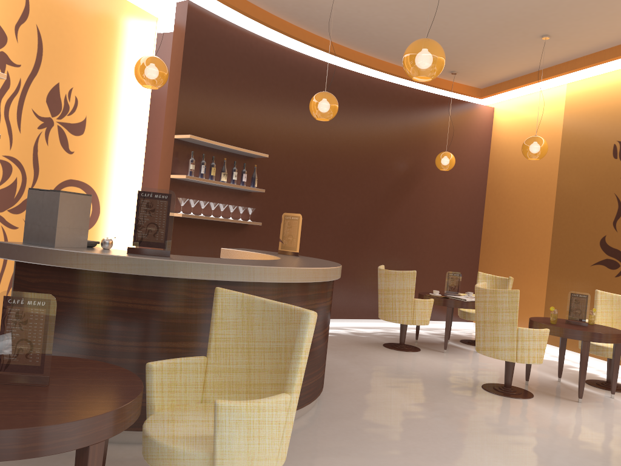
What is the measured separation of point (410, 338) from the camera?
7623 mm

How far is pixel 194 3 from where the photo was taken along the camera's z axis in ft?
20.0

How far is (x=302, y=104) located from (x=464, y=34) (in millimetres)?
2277

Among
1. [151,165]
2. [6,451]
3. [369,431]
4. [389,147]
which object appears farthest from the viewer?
[389,147]

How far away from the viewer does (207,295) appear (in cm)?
323

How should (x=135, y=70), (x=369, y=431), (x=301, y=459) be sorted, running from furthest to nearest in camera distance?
1. (x=135, y=70)
2. (x=369, y=431)
3. (x=301, y=459)

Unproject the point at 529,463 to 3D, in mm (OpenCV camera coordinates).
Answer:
(1411, 1486, 3471)

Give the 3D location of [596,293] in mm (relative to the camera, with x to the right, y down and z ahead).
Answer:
(3319, 707, 6242)

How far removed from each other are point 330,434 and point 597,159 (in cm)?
566

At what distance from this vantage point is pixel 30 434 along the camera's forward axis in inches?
62.6

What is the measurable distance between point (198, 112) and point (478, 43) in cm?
370

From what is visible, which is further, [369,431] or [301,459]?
[369,431]

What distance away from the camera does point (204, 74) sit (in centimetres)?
629

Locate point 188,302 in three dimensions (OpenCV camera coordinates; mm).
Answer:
(-724, 412, 3188)

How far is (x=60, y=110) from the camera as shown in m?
5.57

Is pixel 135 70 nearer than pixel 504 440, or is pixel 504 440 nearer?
pixel 504 440

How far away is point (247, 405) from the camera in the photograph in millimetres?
2027

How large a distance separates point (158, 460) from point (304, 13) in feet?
18.8

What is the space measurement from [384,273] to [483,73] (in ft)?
12.0

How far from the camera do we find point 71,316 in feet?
10.2

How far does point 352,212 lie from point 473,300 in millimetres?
2251

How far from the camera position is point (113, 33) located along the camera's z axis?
6072 millimetres

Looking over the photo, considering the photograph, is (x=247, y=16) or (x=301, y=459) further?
(x=247, y=16)
